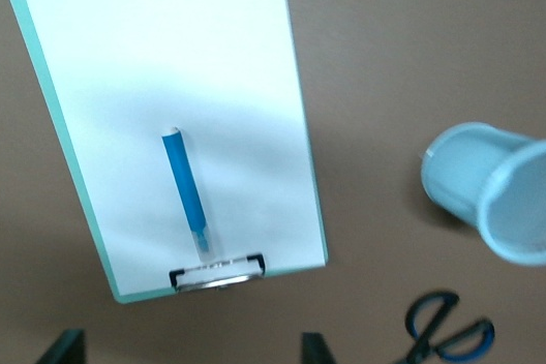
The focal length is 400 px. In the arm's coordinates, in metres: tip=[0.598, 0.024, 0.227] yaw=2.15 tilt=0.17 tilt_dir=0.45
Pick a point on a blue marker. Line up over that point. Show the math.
Blue marker: at (173, 140)
Going straight down, the gripper lands at: (213, 196)
Gap right in the image ≈ -0.035 m
Gap up in the image ≈ 0.056 m
Image right, in the arm's axes = (cos(yaw), sin(yaw)) = (cos(2.15), sin(2.15)) = (-0.547, 0.837)
Image up, in the arm's axes = (-sin(yaw), cos(yaw)) = (-0.837, -0.547)
Move = gap right × image right + gap up × image up = -0.035 × (-0.547, 0.837) + 0.056 × (-0.837, -0.547) = (-0.028, -0.060) m
Goal = tip + move = (0.598, 0.024) + (-0.028, -0.060) = (0.570, -0.036) m
Distance to move = √((-0.028)² + (-0.060)²) = 0.066 m
Lined up before moving (within 0.02 m)? 0.066 ≥ 0.02, so no
